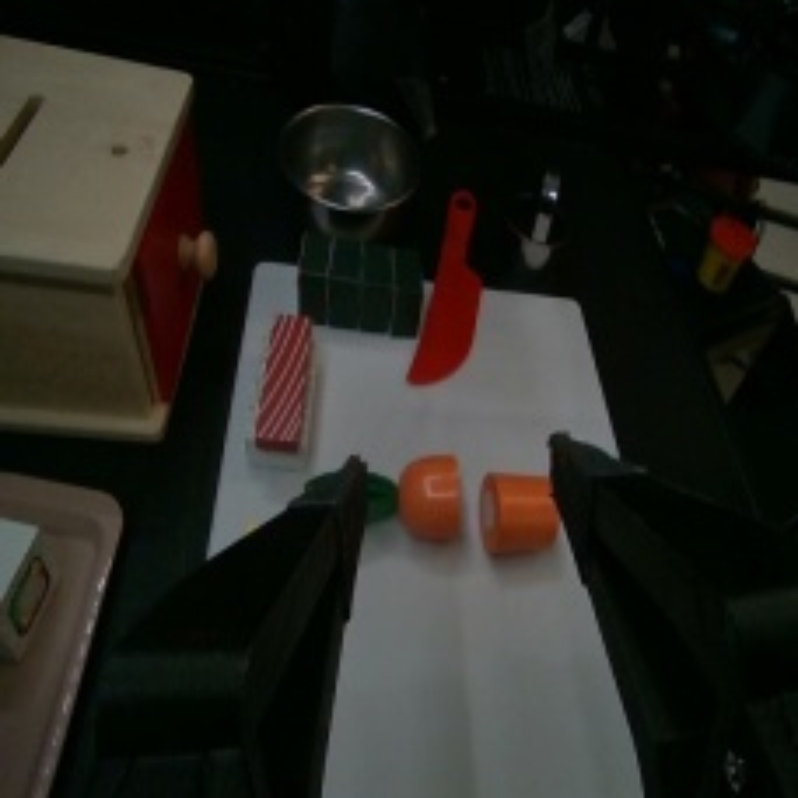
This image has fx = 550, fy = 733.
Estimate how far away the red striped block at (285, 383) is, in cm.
33.0
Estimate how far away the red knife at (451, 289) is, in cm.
44.5
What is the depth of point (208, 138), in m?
0.497
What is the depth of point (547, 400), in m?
0.412
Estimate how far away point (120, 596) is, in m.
0.286
